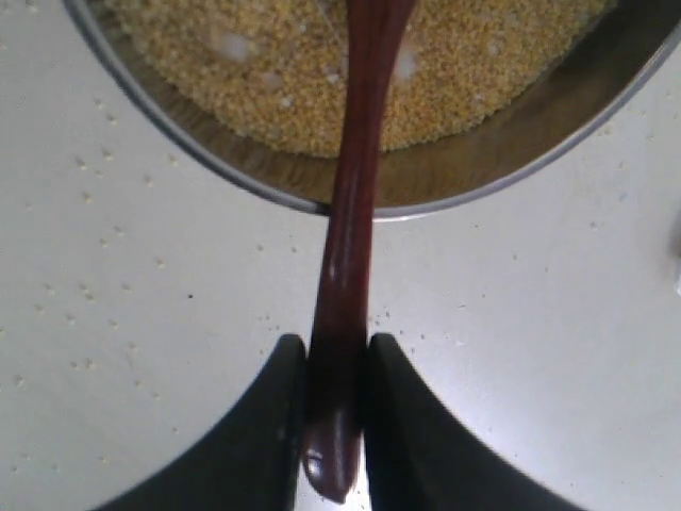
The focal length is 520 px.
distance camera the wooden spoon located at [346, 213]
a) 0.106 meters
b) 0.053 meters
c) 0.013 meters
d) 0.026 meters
a) 0.106 meters
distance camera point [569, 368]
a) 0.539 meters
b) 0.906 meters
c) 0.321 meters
c) 0.321 meters
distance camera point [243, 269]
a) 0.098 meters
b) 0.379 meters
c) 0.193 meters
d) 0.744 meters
c) 0.193 meters
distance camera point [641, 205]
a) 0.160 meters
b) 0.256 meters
b) 0.256 meters
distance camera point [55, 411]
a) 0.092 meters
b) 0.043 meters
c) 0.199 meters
c) 0.199 meters
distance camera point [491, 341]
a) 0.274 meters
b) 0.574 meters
a) 0.274 meters
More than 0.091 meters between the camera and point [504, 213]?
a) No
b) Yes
b) Yes
